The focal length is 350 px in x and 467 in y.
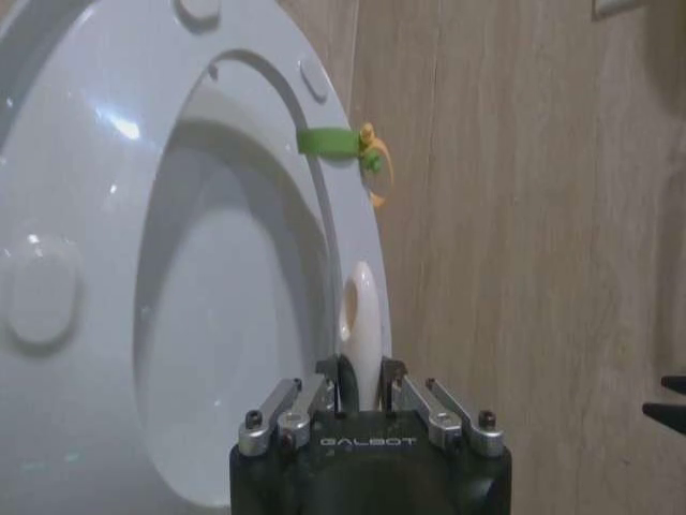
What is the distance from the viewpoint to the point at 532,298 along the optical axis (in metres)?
0.614

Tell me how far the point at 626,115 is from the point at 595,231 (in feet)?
0.471

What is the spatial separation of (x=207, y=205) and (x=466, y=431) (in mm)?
343

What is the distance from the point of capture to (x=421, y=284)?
755 mm

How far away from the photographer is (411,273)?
774 millimetres

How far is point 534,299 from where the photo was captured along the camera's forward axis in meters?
0.613

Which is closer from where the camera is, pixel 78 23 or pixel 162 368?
pixel 78 23

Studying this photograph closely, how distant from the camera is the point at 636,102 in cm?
54.1

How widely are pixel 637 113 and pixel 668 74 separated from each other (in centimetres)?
5.1

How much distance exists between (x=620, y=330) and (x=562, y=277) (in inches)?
3.91

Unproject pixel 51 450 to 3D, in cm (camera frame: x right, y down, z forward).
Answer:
(-17.7, 8.4, 20.5)

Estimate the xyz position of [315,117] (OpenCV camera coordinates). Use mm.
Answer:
(-37, -122, 389)

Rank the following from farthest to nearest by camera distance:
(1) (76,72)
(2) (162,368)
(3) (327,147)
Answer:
(3) (327,147) → (2) (162,368) → (1) (76,72)

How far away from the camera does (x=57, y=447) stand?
0.207m

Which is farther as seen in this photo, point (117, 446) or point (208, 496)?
point (208, 496)

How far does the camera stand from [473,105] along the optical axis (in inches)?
27.69

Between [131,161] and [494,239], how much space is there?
604 millimetres

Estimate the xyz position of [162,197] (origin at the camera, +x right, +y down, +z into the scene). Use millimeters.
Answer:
(-184, -48, 341)

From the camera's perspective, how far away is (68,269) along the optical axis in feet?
0.695

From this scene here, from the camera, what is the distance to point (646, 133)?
530mm

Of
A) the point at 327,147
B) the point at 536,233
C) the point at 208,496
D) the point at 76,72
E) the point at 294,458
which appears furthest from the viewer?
the point at 536,233

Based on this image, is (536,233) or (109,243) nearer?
(109,243)

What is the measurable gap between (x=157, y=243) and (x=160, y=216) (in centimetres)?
2.0
